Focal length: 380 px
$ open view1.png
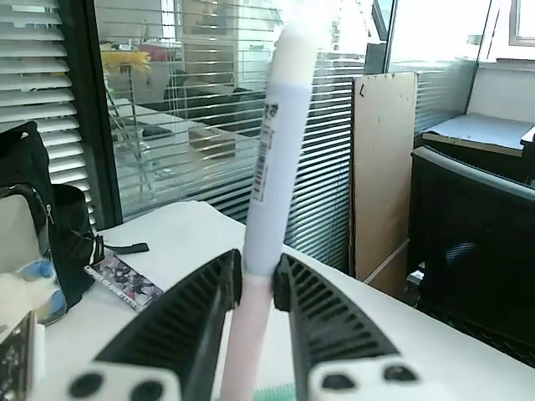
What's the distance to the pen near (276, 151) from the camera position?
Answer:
I'd estimate 12.0 centimetres.
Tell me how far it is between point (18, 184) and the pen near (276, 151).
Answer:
About 39.9 centimetres apart.
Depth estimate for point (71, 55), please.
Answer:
57.4 centimetres, roughly.
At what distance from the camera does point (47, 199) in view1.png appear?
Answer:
Maybe 44.2 centimetres.
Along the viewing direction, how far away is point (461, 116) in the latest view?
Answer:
I'd say 161.7 centimetres.
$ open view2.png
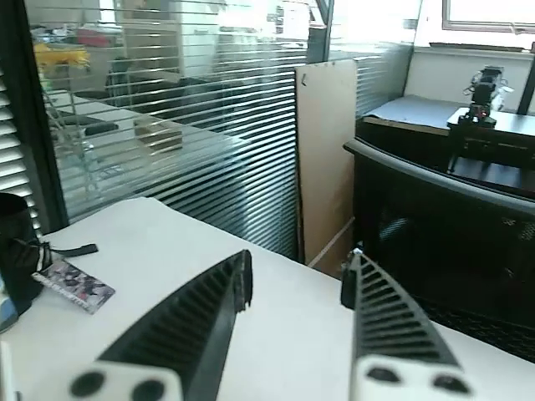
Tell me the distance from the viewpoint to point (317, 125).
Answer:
Looks like 115.7 centimetres.
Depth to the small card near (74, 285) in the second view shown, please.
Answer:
Estimated at 52.9 centimetres.
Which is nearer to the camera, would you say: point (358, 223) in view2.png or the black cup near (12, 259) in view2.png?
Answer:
Closer: the black cup near (12, 259) in view2.png
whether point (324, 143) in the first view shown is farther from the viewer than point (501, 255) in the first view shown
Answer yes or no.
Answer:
Yes
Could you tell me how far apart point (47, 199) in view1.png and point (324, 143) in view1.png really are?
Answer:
I get 78.7 centimetres.
